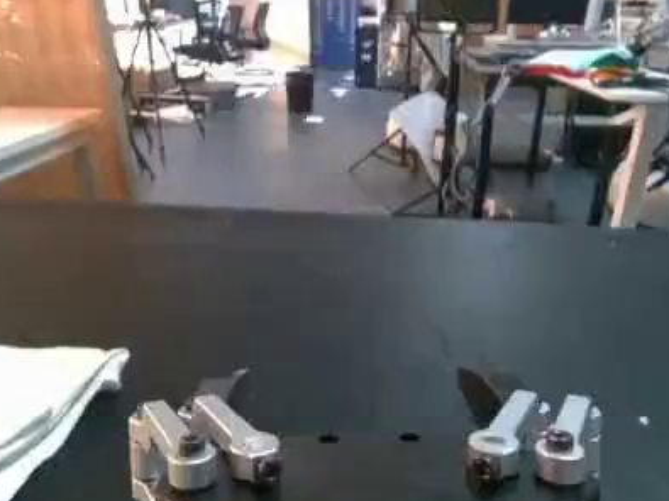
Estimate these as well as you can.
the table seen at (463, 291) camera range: 48.2cm.
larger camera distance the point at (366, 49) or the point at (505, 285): The point at (366, 49).
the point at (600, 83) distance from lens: 150.8cm.
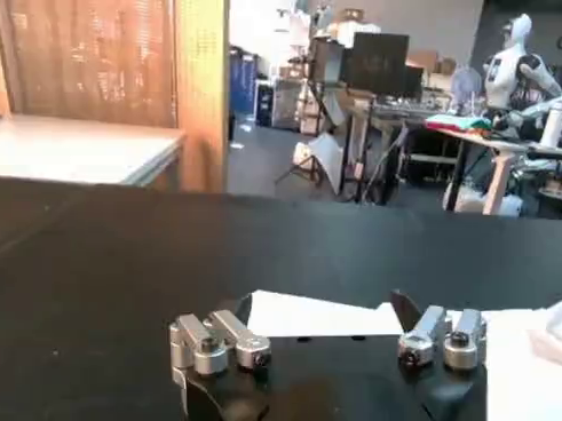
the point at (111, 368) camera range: 26.9cm.
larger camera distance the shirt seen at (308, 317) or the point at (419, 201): The point at (419, 201).
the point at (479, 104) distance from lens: 294.0cm.
